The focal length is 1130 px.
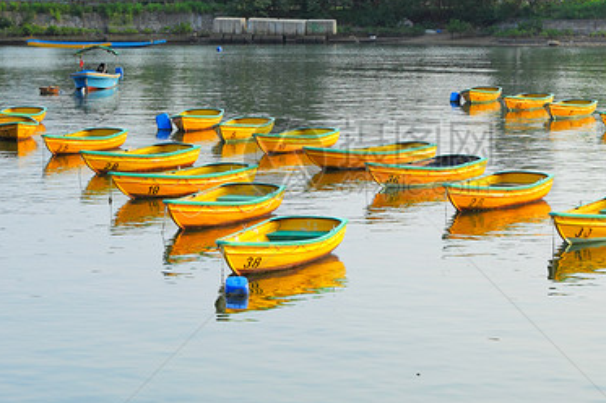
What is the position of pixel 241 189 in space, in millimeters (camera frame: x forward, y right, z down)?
(41934, -2261, -458)

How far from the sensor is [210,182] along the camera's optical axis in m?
44.6

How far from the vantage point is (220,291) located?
107 feet

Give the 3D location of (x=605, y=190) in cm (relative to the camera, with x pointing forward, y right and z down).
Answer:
(4809, 1304, -45)

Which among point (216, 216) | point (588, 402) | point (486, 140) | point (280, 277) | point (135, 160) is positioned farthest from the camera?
point (486, 140)

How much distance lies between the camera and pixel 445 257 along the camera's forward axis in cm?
3629

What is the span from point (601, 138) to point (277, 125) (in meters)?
20.2

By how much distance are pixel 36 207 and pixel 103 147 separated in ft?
38.1

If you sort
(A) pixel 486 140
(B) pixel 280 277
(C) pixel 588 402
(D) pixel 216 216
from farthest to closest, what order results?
(A) pixel 486 140
(D) pixel 216 216
(B) pixel 280 277
(C) pixel 588 402

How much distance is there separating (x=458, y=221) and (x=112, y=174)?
14089 mm

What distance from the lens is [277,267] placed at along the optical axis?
3360cm

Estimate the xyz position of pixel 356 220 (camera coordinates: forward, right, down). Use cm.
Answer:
(4235, 202, 70)

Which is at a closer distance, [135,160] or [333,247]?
[333,247]

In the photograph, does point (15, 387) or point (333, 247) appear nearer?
point (15, 387)

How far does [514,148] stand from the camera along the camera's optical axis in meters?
62.2

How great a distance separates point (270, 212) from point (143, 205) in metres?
7.33

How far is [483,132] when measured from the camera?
70.0 metres

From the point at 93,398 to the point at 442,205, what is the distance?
23.6 meters

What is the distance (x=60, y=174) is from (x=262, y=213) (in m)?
16.9

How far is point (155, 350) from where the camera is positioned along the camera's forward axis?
89.5ft

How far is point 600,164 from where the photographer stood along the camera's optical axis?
5576 centimetres

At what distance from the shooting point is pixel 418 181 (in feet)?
155
